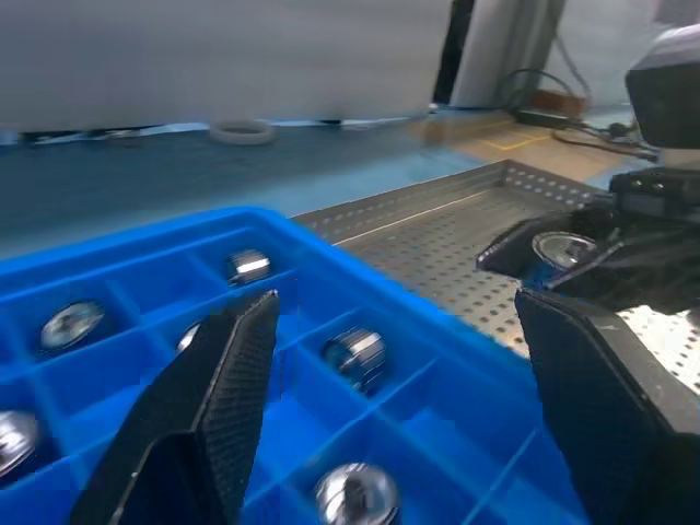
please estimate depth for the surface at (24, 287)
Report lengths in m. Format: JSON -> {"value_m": 0.226}
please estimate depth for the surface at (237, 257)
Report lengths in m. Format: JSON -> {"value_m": 0.292}
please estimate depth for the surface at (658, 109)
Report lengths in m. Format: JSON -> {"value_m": 0.185}
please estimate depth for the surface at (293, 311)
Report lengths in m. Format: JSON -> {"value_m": 0.291}
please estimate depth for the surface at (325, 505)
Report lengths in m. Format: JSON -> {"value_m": 0.164}
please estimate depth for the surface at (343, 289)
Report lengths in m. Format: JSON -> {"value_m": 0.264}
